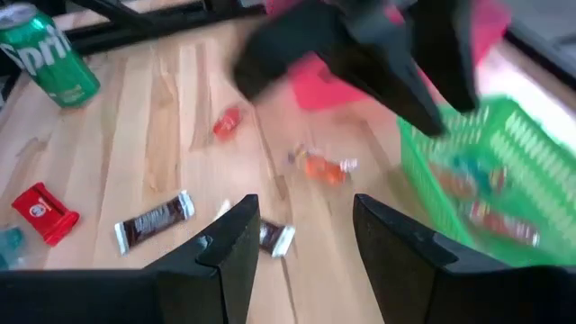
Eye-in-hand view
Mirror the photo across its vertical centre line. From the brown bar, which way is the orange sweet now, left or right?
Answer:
left
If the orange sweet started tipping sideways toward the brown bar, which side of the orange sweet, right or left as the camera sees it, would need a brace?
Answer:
left
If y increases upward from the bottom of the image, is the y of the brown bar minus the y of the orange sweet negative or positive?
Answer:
negative
